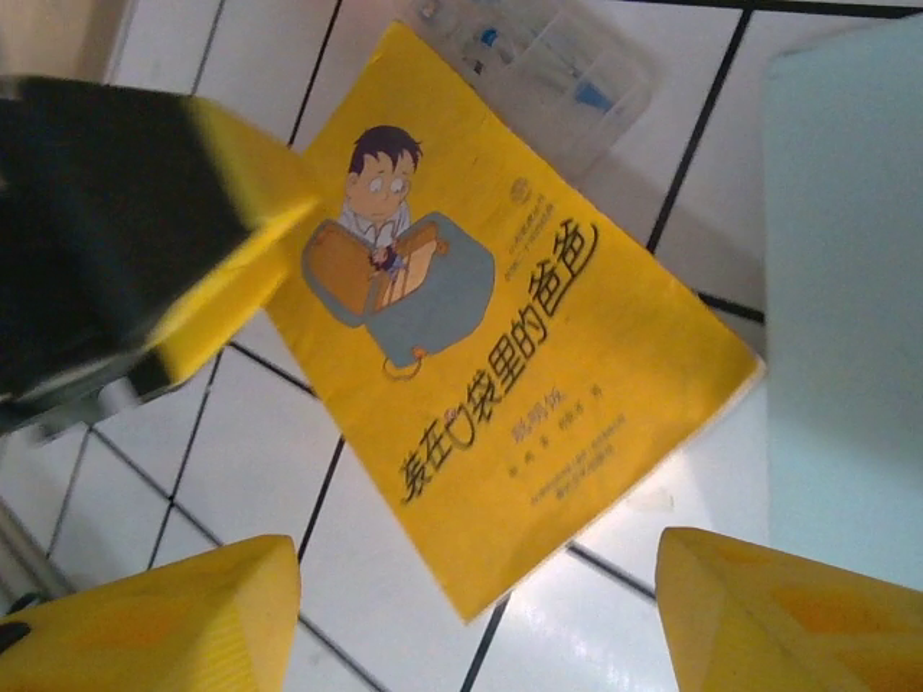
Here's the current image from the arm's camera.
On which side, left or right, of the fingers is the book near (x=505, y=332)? Right for the book near (x=505, y=332).
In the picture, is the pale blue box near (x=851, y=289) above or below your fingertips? In the picture, the pale blue box near (x=851, y=289) is above the fingertips.
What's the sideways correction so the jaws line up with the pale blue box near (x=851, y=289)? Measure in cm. About 10.3 cm to the right, I think.
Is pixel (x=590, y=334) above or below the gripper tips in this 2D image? Pixel (x=590, y=334) appears above the gripper tips in the 2D image.
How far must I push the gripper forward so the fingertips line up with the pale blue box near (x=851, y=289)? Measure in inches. Estimated 3.0 in.
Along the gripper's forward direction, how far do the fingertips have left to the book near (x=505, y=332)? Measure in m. 0.122 m ahead.
